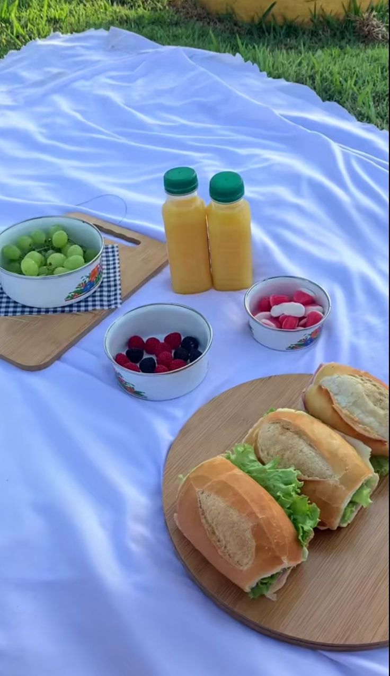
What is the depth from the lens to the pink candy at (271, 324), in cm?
79.5
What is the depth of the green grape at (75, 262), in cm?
85.3
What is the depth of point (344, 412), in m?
0.585
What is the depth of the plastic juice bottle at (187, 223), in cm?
81.9
